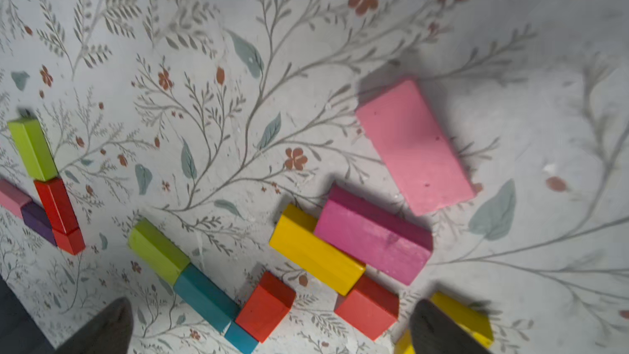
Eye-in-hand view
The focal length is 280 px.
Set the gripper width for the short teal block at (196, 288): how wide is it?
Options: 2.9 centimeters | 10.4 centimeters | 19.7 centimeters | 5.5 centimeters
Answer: 2.9 centimeters
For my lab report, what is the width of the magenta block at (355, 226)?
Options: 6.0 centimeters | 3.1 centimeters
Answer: 3.1 centimeters
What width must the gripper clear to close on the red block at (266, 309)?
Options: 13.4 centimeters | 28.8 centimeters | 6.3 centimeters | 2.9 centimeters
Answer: 2.9 centimeters
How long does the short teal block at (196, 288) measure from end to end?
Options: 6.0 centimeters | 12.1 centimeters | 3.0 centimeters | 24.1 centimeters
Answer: 6.0 centimeters
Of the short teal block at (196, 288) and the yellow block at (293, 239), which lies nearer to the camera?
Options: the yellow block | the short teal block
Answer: the yellow block
